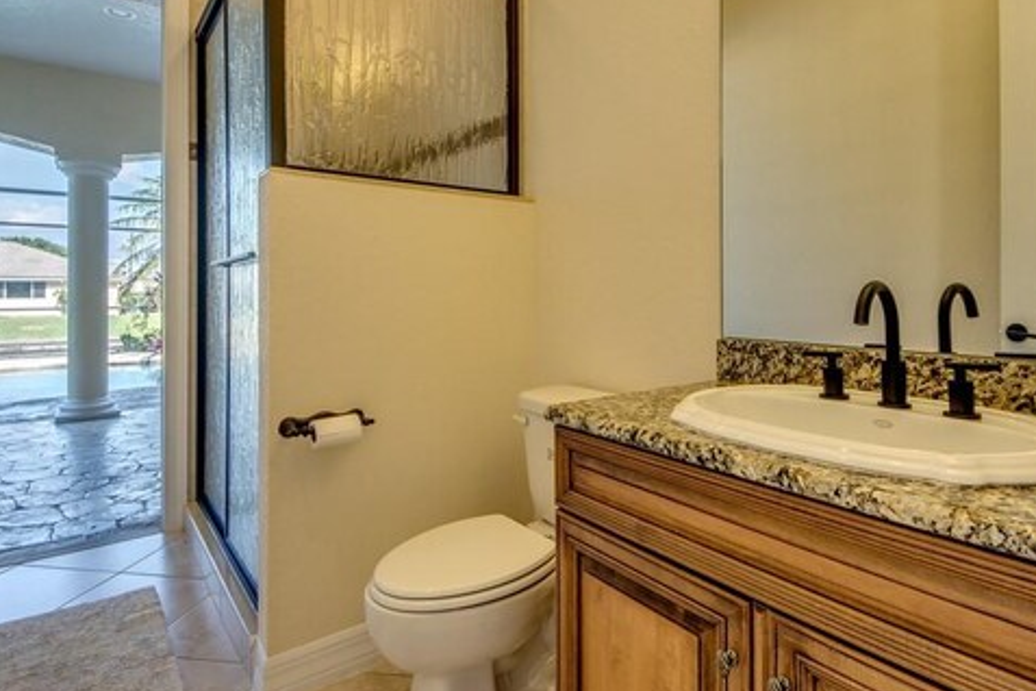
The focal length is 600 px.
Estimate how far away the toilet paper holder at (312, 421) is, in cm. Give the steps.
Edge pixels: (278, 435), (374, 418)
Real size ≈ 24.7 cm
Size in pixels = √((374 - 278)² + (435 - 418)²) = 97 px
Distance = focal length · real size / size in pixels = 600 · 24.7 / 97 = 152.8 cm
